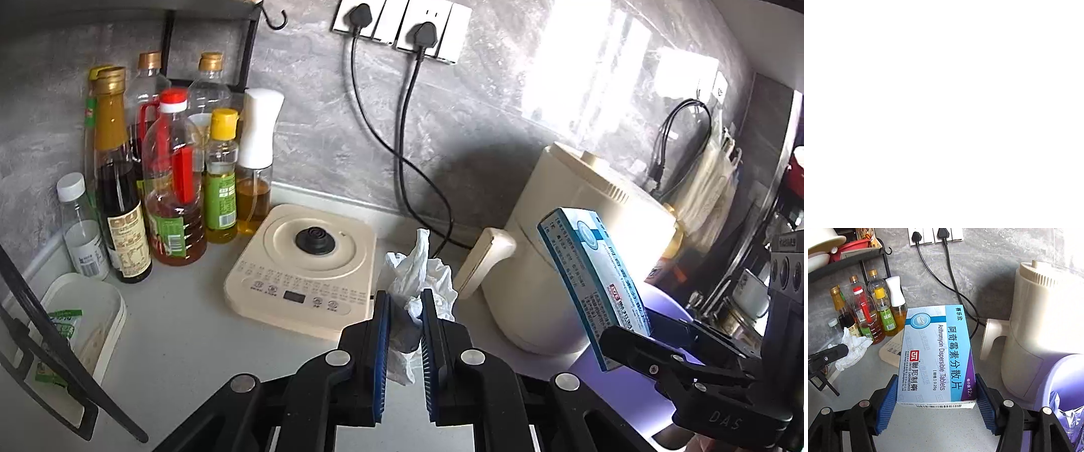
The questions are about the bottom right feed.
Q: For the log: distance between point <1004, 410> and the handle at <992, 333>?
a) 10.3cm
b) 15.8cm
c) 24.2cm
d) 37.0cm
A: c
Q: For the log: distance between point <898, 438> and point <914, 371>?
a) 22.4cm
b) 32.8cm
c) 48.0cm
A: a
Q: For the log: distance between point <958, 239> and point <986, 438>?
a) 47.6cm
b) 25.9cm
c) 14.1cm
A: a
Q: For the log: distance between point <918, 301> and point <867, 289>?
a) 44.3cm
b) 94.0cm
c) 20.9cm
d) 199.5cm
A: c
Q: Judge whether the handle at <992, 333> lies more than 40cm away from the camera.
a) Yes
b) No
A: b
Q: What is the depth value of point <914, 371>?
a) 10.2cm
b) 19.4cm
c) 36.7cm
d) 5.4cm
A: a
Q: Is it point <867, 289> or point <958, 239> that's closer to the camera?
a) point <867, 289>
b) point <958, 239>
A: b
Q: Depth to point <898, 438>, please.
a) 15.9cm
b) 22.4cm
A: b
